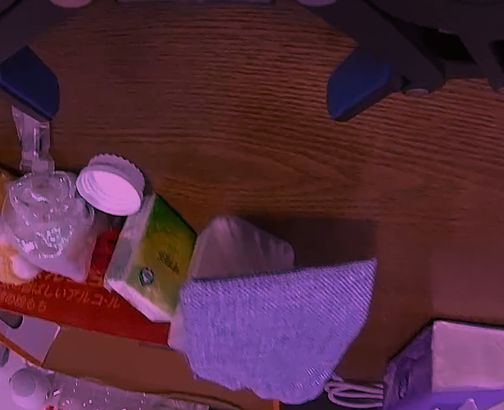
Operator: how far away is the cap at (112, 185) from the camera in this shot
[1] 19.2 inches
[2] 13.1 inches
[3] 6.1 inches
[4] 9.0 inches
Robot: 4
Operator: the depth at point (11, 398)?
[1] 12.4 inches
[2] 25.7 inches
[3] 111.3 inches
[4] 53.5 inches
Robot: 2
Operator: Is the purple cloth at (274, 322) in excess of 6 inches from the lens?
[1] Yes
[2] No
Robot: 1
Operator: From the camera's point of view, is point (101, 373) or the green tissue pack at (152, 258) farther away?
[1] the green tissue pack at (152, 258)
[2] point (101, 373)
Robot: 2
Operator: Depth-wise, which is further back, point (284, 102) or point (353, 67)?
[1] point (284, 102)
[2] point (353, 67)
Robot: 1
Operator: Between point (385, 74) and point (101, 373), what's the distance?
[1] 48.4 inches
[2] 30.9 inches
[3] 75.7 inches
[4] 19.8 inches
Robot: 4
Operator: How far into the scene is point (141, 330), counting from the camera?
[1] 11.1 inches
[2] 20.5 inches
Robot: 1
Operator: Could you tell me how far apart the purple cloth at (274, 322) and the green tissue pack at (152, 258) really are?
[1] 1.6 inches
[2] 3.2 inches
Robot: 2
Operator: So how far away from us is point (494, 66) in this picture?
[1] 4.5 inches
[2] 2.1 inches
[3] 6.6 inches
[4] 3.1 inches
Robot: 4
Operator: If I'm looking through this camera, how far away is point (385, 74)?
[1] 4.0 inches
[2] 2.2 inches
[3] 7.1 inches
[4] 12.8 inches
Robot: 1
